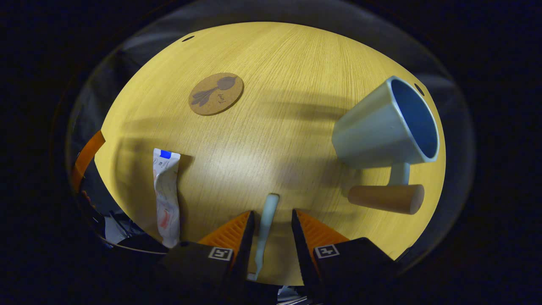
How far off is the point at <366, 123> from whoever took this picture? 7.9 centimeters
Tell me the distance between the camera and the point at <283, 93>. 16.0 centimeters
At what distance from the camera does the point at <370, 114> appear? 7.2 centimeters
